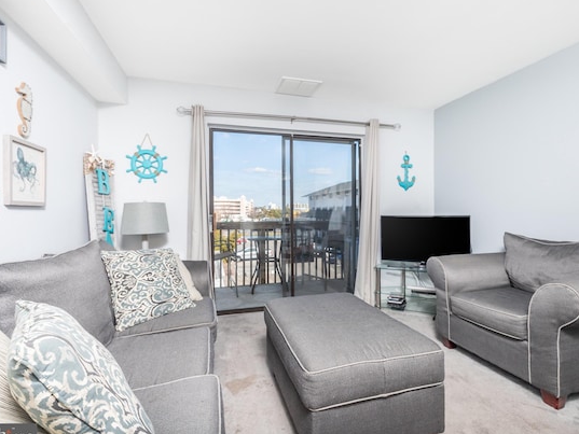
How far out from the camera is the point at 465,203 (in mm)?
3395

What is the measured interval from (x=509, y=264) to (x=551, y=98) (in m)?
1.51

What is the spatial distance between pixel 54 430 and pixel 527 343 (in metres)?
2.20

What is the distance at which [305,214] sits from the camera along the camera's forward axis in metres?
3.63

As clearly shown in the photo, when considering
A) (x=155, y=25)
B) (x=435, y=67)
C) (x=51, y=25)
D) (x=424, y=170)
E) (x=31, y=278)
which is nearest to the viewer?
(x=31, y=278)

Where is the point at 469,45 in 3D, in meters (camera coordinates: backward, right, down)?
(-2.38, 1.47, -1.40)

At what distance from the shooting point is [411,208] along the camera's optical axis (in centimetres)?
384

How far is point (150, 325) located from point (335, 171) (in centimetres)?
267

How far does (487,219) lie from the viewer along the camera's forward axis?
122 inches

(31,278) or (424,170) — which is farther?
(424,170)

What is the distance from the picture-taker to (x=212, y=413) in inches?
38.8

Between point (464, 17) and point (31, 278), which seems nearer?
point (31, 278)

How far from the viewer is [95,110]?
2.96 metres

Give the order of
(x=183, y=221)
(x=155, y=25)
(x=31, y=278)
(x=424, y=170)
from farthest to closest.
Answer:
(x=424, y=170), (x=183, y=221), (x=155, y=25), (x=31, y=278)

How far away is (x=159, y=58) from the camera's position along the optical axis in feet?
8.95

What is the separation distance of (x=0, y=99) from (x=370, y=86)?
2.95 metres

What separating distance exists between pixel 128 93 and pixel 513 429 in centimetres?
392

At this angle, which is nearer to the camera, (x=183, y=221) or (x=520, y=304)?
(x=520, y=304)

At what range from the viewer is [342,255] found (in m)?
3.83

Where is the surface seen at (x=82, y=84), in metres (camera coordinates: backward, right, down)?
(-2.59, -1.68, -1.09)

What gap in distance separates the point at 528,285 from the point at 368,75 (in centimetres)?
233

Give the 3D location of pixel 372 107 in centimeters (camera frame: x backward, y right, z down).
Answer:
(-372, 105, -137)

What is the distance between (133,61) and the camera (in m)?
2.79
